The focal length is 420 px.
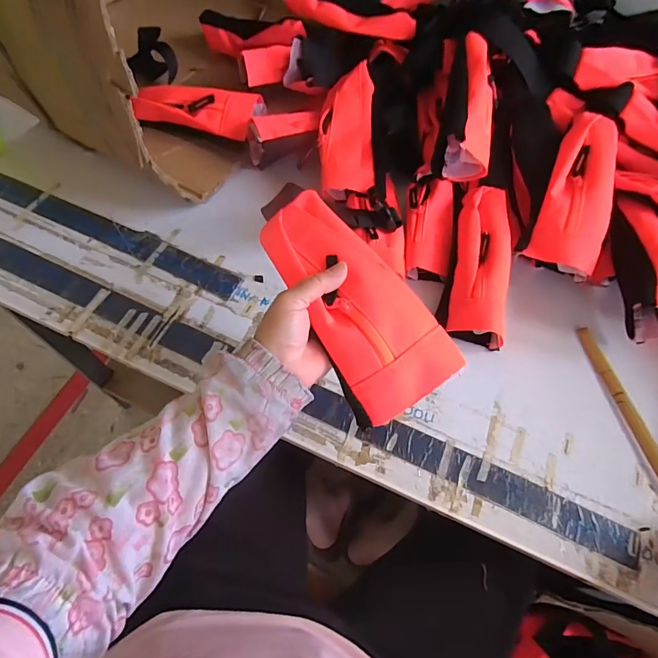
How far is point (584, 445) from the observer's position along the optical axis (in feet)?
1.604

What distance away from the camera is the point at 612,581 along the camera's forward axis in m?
0.427

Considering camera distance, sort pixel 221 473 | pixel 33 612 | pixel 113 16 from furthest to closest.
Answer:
pixel 113 16, pixel 221 473, pixel 33 612

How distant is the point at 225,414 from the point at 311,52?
633mm

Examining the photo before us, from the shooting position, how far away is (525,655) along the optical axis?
26.76 inches

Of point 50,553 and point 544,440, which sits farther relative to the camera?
point 544,440

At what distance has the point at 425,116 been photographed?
2.100 ft

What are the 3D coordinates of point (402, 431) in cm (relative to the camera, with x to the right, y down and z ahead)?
(8.5, 12.0, 48.6)

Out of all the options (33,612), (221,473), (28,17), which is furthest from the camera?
(28,17)

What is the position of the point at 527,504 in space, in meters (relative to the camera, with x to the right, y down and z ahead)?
(0.218, 0.193, 0.456)

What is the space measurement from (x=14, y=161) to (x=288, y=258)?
21.03 inches

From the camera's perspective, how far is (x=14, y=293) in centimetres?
53.7

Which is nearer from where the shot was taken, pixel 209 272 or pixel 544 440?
pixel 544 440

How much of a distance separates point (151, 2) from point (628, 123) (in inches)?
34.49

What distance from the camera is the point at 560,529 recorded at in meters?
0.447

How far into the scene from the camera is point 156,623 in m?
0.388

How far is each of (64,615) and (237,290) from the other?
38.9 centimetres

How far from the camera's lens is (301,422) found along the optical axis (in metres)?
0.487

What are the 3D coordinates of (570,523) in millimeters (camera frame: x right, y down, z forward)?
(261, 210, 450)

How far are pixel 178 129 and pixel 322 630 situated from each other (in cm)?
70.6

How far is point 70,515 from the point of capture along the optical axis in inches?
10.62

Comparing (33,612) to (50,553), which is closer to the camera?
(33,612)

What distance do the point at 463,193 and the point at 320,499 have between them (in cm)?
62.5
